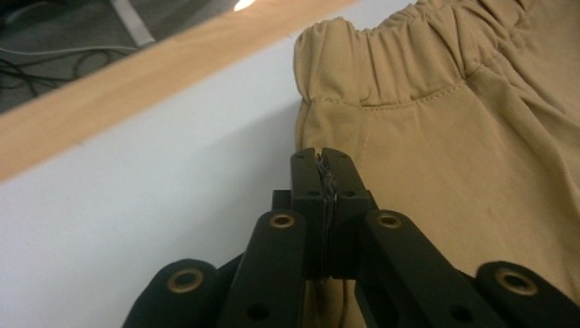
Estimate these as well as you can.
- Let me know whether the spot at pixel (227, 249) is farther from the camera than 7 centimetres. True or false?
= true
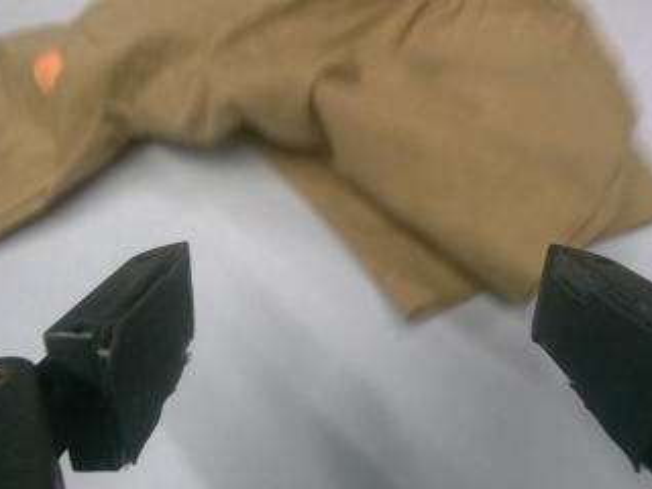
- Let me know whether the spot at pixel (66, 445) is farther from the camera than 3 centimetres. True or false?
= true
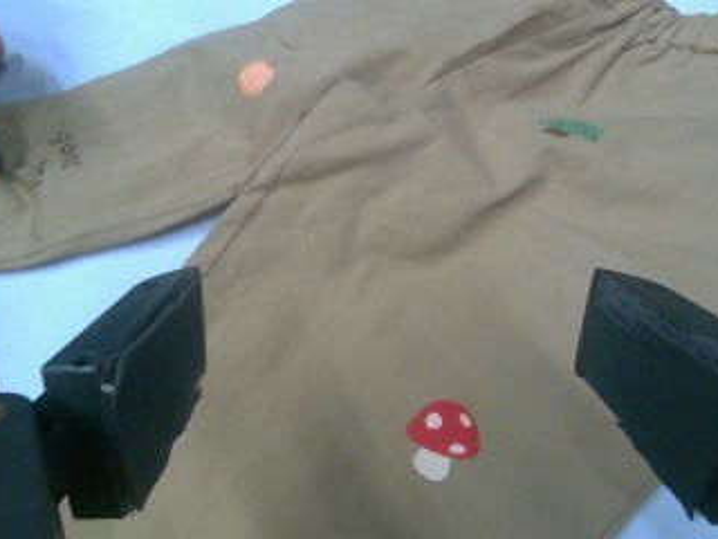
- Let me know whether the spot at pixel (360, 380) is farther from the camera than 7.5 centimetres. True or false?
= true
